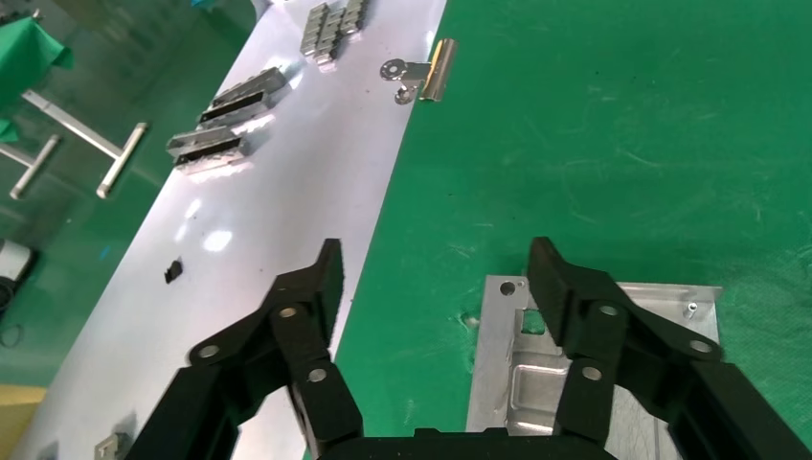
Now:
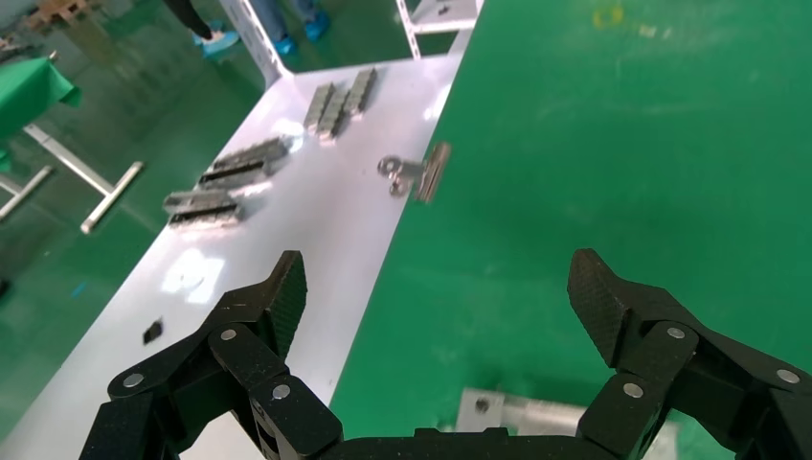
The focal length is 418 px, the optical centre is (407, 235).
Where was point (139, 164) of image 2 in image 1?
[143, 124]
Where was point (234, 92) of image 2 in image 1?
[224, 38]
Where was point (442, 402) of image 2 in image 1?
[465, 294]
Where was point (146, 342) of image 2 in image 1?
[169, 281]
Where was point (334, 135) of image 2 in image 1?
[333, 58]
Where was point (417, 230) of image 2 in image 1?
[427, 131]
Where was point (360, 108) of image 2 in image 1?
[358, 27]
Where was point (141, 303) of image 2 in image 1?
[159, 246]
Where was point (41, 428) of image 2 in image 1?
[85, 367]
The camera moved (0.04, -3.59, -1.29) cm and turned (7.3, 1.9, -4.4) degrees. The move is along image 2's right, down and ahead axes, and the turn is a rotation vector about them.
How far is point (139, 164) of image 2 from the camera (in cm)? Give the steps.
Same point in image 1: (143, 124)
Lens distortion: small
With the camera's turn undone = (143, 124) rotated by (-7.3, -1.9, 4.4) degrees = (138, 158)
Disparity in y = 158 - 164 = -6 px, too small to triangulate
Estimated depth ~ 264.0 cm
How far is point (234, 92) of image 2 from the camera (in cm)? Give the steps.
Same point in image 1: (224, 38)
Lens distortion: small
With the camera's turn undone = (224, 38) rotated by (-7.3, -1.9, 4.4) degrees = (230, 84)
Disparity in y = 84 - 92 = -8 px, too small to triangulate
Estimated depth ~ 285.0 cm
